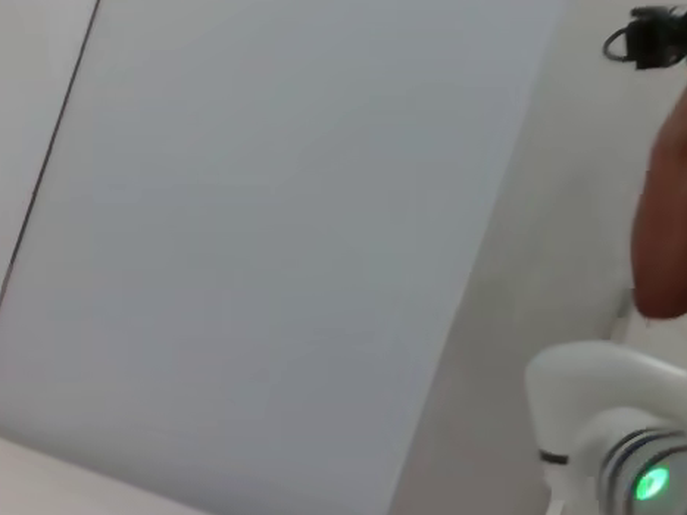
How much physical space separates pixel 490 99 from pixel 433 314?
19.2 centimetres

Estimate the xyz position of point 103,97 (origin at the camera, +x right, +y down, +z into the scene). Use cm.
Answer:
(-20.3, -13.6, 76.9)

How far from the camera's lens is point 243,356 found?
774mm

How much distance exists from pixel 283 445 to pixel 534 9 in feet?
1.42

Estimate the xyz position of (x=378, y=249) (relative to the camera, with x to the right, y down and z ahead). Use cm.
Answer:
(3.1, -0.7, 77.3)

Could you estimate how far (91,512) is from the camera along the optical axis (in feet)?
2.29

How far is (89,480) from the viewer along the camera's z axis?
29.89 inches

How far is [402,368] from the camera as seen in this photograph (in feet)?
2.54

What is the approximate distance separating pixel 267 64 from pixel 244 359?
0.26m

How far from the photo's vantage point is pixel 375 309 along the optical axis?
0.77m

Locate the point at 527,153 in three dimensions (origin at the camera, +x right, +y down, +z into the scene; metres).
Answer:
(0.263, -0.149, 1.284)

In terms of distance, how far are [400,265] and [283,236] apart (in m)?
0.10

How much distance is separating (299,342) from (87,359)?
18.1 cm

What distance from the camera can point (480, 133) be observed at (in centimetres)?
77.2

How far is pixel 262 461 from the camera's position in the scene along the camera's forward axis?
2.541 ft

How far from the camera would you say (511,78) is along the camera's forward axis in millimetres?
771

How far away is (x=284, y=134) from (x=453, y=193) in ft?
0.51

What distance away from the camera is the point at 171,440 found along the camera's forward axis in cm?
77.4
